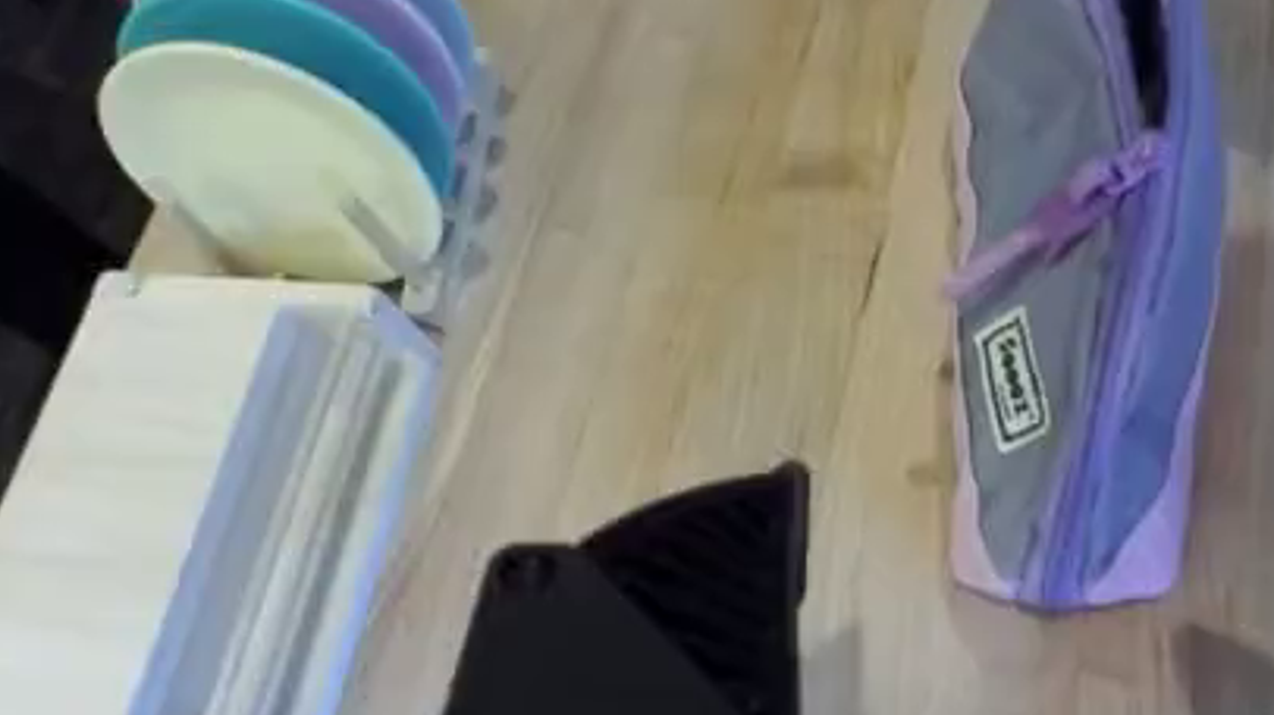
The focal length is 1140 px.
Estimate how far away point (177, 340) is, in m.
0.397
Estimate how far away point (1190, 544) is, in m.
0.367
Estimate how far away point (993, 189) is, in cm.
37.4
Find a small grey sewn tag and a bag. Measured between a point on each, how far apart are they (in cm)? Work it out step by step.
Small grey sewn tag: at (1002, 343), depth ≈ 34.2 cm
Bag: at (1087, 133), depth ≈ 33.4 cm
Difference in the image plane ≈ 6.5 cm
Depth difference = 34.2 - 33.4 = 0.8 cm
Distance = sqrt(difference in the image plane^2 + depth difference^2) = sqrt(6.5^2 + 0.8^2) = 6.5 cm
